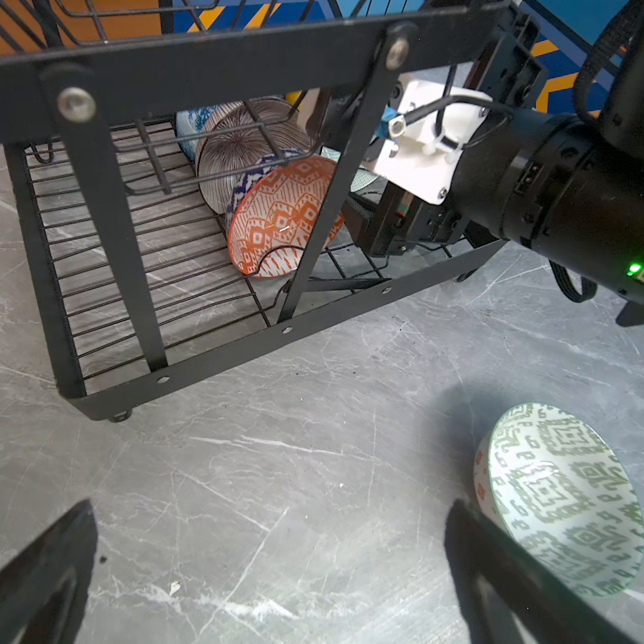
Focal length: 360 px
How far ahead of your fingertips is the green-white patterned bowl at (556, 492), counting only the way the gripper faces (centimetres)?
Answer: The green-white patterned bowl at (556, 492) is 14.1 centimetres ahead.
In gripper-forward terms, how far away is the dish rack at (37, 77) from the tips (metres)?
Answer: Looks like 0.038 metres.
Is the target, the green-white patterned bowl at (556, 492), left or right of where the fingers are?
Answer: Should be right.
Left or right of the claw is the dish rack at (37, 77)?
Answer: For the dish rack at (37, 77), it's left.
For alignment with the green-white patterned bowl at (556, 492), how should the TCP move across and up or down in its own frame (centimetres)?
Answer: To center the green-white patterned bowl at (556, 492) on the tool axis, the gripper moves 23.8 centimetres right and 17.0 centimetres down.
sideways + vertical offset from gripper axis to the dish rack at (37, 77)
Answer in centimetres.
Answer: The in-plane displacement from the gripper axis to the dish rack at (37, 77) amounts to 5.4 centimetres left and 9.6 centimetres up.
